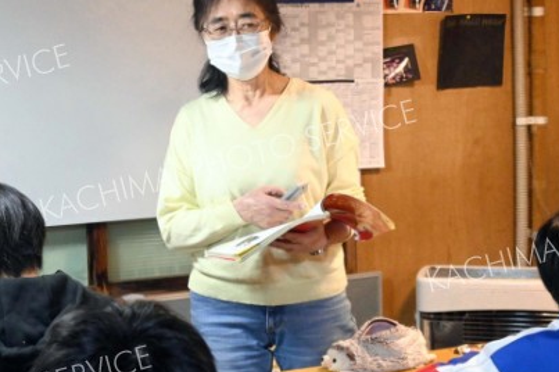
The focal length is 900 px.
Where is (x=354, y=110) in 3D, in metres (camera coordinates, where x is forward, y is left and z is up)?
(3.64, -0.30, 0.30)

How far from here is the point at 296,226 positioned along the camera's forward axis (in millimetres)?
2199

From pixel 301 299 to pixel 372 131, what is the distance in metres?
1.53

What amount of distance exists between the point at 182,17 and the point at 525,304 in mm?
1663

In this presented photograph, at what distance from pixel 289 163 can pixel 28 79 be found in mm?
1303

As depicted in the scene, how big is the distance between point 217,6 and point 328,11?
1279 millimetres

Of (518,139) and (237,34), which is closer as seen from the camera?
(237,34)

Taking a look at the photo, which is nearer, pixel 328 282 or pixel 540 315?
pixel 328 282

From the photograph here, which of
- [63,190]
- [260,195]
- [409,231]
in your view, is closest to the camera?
[260,195]

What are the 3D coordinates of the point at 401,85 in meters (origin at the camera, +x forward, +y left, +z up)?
(3.73, -0.50, 0.41)

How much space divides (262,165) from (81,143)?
118 centimetres

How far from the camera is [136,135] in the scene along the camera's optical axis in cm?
333

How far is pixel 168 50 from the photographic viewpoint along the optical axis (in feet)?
11.0

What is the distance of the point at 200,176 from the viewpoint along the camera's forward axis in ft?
7.69

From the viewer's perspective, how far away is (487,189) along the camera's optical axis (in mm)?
3912

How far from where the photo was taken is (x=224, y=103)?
2.39 meters

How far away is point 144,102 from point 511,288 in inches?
60.1

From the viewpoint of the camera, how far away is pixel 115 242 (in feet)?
11.2

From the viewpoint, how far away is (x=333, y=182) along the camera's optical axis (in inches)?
94.0

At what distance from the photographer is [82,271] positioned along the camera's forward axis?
3.35 m

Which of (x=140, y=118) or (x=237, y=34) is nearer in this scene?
(x=237, y=34)

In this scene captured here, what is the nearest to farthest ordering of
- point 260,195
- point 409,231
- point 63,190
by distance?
point 260,195, point 63,190, point 409,231

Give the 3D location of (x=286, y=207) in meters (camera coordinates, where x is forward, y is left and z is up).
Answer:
(2.18, -0.02, -0.05)
